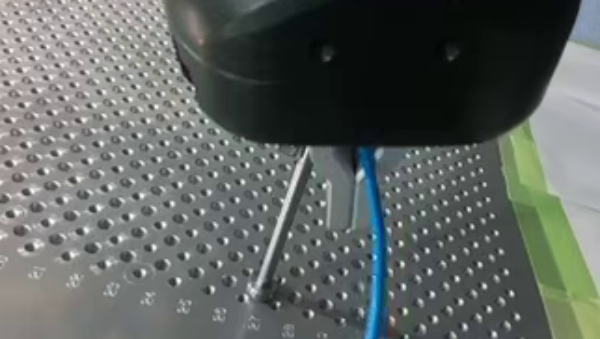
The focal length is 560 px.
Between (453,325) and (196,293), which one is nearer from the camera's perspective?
(196,293)

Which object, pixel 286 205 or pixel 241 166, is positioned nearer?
pixel 286 205

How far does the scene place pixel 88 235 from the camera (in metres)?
0.33

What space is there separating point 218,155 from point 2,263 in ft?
0.54

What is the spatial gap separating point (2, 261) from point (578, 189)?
47.1cm

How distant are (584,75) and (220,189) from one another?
58.8 cm

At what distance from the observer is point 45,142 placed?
1.266ft

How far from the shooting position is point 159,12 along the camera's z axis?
0.56 meters

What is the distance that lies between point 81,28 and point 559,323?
447mm

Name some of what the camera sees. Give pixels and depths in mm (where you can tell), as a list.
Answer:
- thin upright post (284,230): 300 mm
- blue cable (379,265)

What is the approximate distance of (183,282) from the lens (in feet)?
1.06

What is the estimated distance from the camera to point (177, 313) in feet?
1.00

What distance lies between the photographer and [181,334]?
297mm

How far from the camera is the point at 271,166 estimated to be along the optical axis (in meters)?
0.42

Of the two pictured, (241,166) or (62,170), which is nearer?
(62,170)

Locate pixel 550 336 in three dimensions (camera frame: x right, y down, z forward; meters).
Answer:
(0.164, 0.109, 0.366)

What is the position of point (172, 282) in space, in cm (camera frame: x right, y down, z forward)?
(-7.3, 6.5, 32.4)

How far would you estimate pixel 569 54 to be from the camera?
0.80 meters
